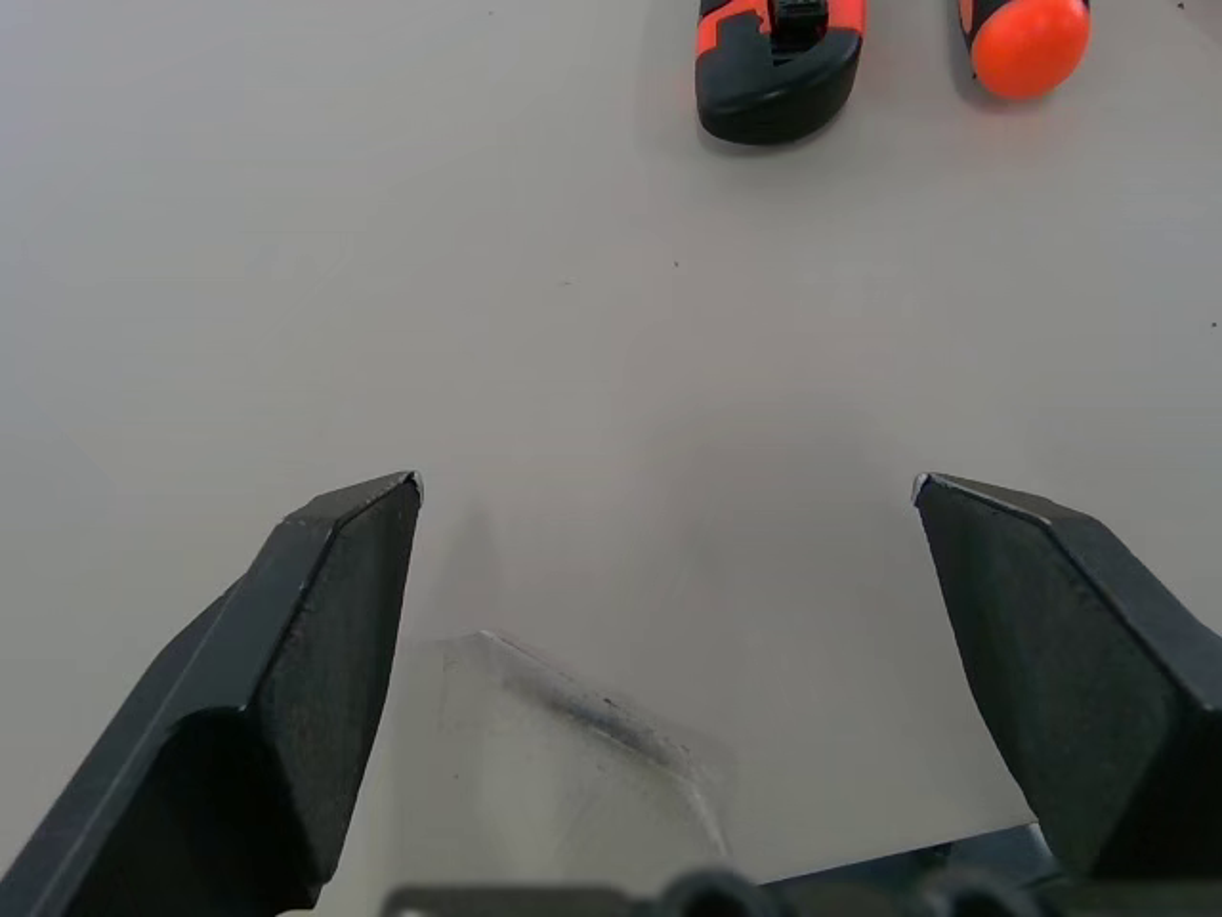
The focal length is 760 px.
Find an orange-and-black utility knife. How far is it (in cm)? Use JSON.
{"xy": [774, 58], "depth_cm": 15.9}
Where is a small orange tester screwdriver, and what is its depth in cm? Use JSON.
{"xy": [1024, 42], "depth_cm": 15.2}
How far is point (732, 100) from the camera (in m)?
0.158
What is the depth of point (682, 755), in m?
0.119
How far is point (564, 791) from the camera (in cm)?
11.9
